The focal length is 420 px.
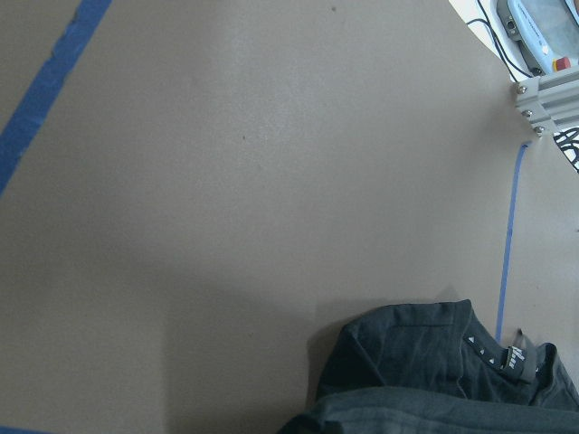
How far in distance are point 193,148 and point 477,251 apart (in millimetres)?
283

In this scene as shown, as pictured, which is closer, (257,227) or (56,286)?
(56,286)

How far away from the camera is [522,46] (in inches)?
29.17

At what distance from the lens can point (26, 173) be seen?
0.542 ft

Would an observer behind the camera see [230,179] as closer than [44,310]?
No

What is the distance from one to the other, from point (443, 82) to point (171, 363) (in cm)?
31.8

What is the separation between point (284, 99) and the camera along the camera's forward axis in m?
0.252

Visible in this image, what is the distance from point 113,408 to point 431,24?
14.49 inches

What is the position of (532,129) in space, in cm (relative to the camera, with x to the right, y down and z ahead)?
(27.3, -10.1, 47.3)

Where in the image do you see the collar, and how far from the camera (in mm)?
(489, 353), 371 mm

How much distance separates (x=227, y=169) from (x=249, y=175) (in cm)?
1.4

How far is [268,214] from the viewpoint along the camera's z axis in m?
0.238

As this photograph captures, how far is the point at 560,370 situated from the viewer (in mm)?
446

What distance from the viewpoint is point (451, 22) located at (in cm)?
38.7

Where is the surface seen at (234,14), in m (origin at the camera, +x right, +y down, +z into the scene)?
(-0.031, -0.114, 0.235)

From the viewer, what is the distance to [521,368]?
0.389m

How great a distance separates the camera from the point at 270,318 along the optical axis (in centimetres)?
23.2

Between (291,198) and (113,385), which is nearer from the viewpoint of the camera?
(113,385)
